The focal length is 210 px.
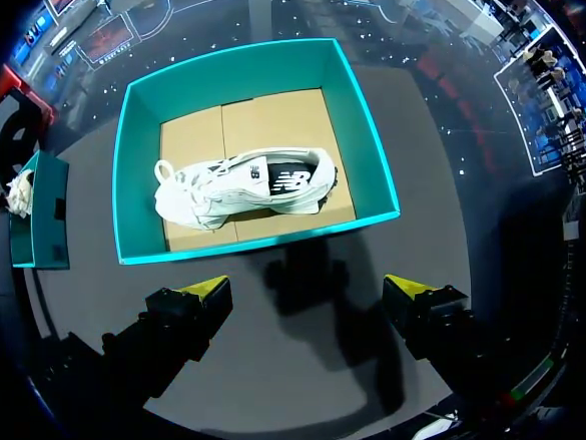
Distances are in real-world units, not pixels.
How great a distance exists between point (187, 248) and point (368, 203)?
313mm

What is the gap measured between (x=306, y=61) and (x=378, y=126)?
0.203 meters

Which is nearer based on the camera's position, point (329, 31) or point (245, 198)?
point (245, 198)

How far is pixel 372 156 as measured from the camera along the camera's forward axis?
10.06 inches

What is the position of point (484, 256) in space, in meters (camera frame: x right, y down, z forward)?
(0.498, 0.109, 0.384)

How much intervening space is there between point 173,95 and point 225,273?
0.339 metres

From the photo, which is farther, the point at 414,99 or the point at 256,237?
the point at 414,99

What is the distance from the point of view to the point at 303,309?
352mm

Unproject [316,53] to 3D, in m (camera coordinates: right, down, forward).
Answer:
(0.035, -0.283, 0.281)

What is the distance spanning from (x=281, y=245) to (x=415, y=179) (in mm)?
301

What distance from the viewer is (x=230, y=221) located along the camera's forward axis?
0.356 m

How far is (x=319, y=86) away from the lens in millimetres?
375

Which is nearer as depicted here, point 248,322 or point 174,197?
point 174,197

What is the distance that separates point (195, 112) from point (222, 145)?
0.108 metres

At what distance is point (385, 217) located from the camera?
0.749ft

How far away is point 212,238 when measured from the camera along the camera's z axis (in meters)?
0.352

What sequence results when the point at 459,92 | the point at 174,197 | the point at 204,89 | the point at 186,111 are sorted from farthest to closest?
1. the point at 459,92
2. the point at 186,111
3. the point at 204,89
4. the point at 174,197

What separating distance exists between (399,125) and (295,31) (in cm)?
38.8

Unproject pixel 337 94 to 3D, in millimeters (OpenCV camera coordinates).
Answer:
(73, -213, 312)

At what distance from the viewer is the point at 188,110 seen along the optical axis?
354 mm

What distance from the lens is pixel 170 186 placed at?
0.941 ft

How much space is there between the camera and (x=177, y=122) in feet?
1.189

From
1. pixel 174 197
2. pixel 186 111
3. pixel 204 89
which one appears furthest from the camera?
pixel 186 111
